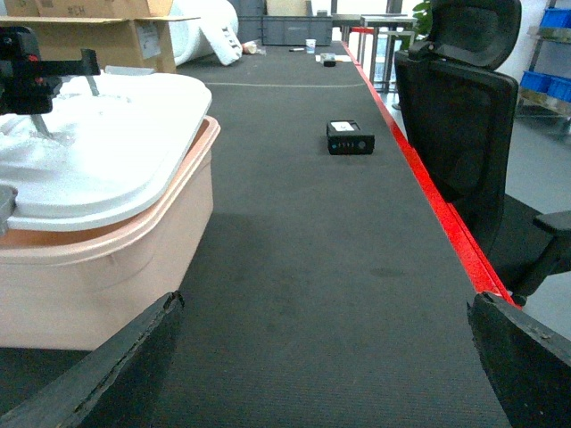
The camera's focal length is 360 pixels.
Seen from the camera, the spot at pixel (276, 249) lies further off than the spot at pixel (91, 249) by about 0.25 meters.
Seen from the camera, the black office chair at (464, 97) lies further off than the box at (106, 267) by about 0.58 meters.
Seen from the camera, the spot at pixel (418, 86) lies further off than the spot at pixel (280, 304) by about 0.57 meters.
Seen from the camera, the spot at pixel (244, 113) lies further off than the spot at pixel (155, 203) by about 0.79 meters.
